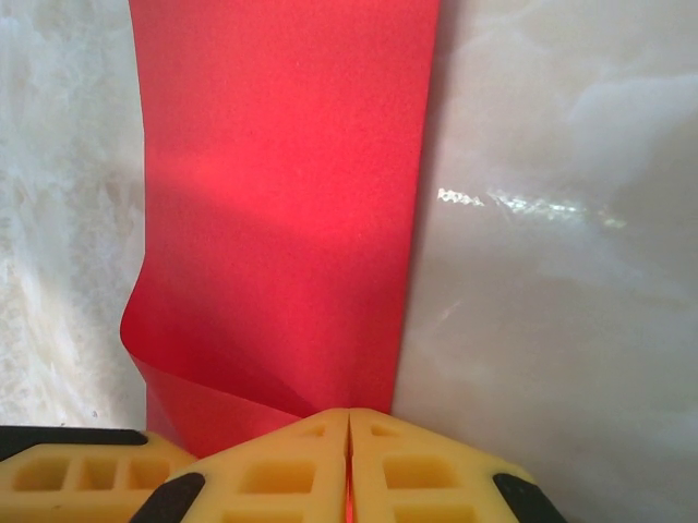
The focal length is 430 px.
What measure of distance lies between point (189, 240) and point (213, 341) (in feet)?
0.09

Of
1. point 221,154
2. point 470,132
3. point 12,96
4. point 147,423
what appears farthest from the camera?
point 12,96

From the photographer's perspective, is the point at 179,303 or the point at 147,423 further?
the point at 147,423

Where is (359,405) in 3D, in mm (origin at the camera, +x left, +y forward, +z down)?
(-2, 90, 29)

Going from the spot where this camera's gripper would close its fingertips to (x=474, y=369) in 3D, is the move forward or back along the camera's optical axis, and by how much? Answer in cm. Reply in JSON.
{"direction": "back", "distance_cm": 1.9}

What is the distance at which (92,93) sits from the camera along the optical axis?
0.14 m

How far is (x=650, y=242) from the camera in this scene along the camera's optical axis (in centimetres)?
5.7

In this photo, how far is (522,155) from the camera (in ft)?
0.21

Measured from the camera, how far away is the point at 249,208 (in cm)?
9.9

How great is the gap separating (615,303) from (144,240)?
129 mm

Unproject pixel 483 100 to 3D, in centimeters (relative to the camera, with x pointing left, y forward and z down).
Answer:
(-2.1, 6.7, -2.6)

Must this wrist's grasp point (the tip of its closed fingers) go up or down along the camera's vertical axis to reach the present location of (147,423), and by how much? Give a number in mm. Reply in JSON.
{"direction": "down", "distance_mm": 20}

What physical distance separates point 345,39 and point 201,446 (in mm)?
110

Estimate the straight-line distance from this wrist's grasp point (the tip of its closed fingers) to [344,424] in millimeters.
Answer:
15

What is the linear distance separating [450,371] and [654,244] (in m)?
0.04

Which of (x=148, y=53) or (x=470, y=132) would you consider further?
(x=148, y=53)

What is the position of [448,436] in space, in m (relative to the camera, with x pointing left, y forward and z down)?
(-0.018, 0.079, 0.032)

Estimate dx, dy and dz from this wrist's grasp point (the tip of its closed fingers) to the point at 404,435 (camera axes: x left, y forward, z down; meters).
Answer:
(-0.009, -0.017, -0.005)

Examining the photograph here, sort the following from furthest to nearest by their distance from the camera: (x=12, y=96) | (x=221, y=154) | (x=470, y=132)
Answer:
(x=12, y=96)
(x=221, y=154)
(x=470, y=132)

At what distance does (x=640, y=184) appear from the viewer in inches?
2.23

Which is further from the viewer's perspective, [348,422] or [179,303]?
[179,303]

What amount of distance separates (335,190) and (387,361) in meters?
0.04

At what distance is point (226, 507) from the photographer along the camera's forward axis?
56mm

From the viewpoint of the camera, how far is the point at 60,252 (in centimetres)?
17.9

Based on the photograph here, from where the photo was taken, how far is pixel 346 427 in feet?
0.26

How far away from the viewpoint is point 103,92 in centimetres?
13.9
